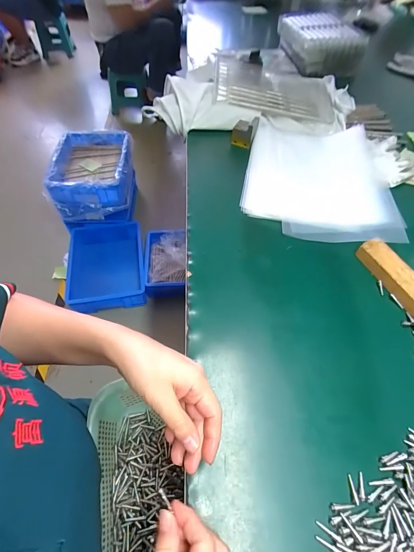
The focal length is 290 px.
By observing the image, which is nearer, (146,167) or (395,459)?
(395,459)

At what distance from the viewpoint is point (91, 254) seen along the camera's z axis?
1.40m

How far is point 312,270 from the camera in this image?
1.468 feet

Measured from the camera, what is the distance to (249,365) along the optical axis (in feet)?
1.19

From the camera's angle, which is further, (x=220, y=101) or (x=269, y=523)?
(x=220, y=101)

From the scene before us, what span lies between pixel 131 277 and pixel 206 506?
1284mm

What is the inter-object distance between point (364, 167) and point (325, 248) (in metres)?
0.24

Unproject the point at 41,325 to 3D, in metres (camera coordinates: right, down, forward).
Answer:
(-0.172, 0.051, 0.304)

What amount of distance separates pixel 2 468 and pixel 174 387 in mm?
132

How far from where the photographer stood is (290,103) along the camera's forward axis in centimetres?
65.7

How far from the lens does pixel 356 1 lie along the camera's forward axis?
1.13 meters

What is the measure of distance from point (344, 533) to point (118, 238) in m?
1.29

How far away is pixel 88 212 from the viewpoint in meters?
1.23

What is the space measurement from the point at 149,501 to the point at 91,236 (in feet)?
3.86

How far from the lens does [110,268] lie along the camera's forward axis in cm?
145.7

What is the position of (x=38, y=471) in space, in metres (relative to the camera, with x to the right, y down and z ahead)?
(-0.104, 0.121, 0.181)

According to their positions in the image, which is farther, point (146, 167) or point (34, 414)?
point (146, 167)

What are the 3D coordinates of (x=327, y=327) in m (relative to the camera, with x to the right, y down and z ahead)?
(0.163, 0.069, 0.398)

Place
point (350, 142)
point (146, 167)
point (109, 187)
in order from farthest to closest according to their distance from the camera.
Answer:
point (146, 167) > point (109, 187) > point (350, 142)

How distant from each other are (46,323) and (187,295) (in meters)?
0.17

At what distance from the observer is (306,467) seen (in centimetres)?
29.8

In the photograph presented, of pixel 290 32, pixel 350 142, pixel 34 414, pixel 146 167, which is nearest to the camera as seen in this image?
pixel 34 414

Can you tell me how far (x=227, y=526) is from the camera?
0.886 ft
